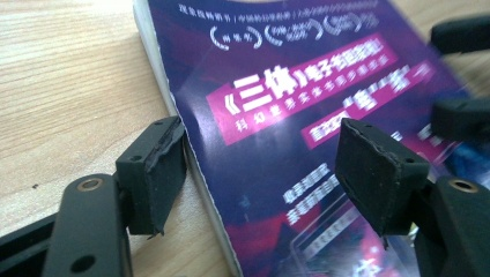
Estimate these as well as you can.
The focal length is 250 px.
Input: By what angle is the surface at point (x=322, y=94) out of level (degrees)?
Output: approx. 1 degree
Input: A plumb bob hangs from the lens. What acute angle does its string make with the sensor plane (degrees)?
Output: approx. 62 degrees
